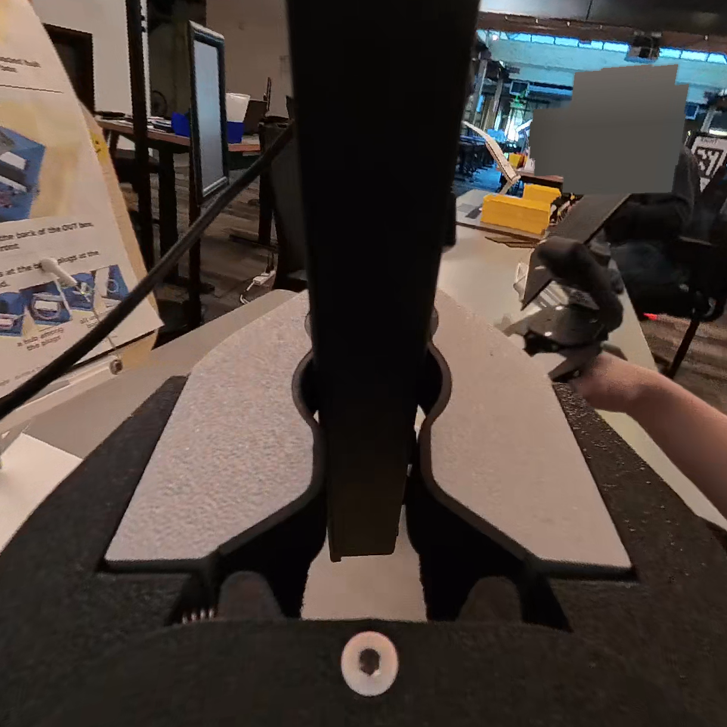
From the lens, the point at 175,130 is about 233 cm away.
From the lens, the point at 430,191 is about 7 cm away.
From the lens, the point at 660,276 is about 198 cm away.
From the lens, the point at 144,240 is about 199 cm away.
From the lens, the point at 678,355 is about 187 cm away.
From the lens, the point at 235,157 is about 244 cm away.
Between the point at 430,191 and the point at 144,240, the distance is 219 cm.
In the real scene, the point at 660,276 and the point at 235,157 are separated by 210 cm, point to point.
